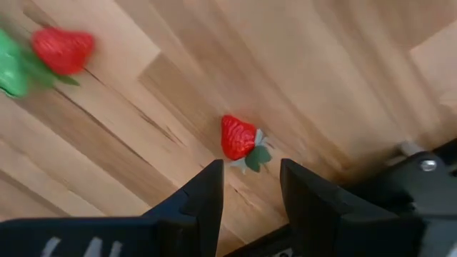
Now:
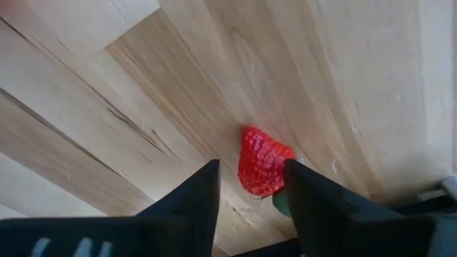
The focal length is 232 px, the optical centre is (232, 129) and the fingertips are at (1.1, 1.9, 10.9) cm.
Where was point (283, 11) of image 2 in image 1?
[227, 43]
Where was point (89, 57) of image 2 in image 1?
[129, 85]
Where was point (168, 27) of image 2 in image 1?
[167, 62]
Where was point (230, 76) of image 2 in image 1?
[208, 85]
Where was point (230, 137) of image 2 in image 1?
[215, 125]
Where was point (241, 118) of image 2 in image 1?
[222, 112]
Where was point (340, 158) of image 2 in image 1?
[303, 136]
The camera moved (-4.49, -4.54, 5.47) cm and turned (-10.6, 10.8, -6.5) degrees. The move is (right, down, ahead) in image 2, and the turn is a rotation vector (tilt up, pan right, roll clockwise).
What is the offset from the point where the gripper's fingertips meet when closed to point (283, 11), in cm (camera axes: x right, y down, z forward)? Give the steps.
In image 1: (227, 43)
Lens distortion: small
With the camera's turn undone = (227, 43) rotated by (10.6, -10.8, 6.5) degrees = (194, -15)
Shift in x = 194 − 283 = -89 px
Pixels from centre = 194 − 232 = -38 px
Depth = (focal length × move right − pixels from centre × move ahead) ÷ shift = (232 × (-4.49) − (-38) × 5.47) ÷ (-89) = (-1041.68 − (-207.86)) ÷ (-89) = -833.82 ÷ (-89) = 9.4 cm
Right of the camera = (x − centre x) × depth ÷ focal length = (283 − 232) × 9.4 ÷ 232 = 2.1 cm
Down from the camera = (y − centre y) × depth ÷ focal length = (11 − 129) × 9.4 ÷ 232 = -4.8 cm
Offset = (right, down, depth) − fingertips = (2.1, -4.8, 9.4) − (1.1, 1.9, 10.9) = (1.0, -6.7, -1.5) cm
Between the fingers? no
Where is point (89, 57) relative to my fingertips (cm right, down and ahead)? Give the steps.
In image 1: (129, 85)
Lens distortion: small
With the camera's turn undone = (129, 85) rotated by (10.6, -10.8, 6.5) degrees = (72, 14)
Shift in y = 14 − 57 = -43 px
Pixels from centre = 14 − 129 = -115 px
Depth = (focal length × move down − pixels from centre × move ahead) ÷ shift = (232 × (-4.54) − (-115) × 5.47) ÷ (-43) = (-1053.28 − (-629.05)) ÷ (-43) = -424.23 ÷ (-43) = 9.9 cm
Right of the camera = (x − centre x) × depth ÷ focal length = (89 − 232) × 9.9 ÷ 232 = -6.1 cm
Down from the camera = (y − centre y) × depth ÷ focal length = (57 − 129) × 9.9 ÷ 232 = -3.1 cm
Offset = (right, down, depth) − fingertips = (-6.1, -3.1, 9.9) − (1.1, 1.9, 10.9) = (-7.2, -5.0, -1.0) cm
Between the fingers? no
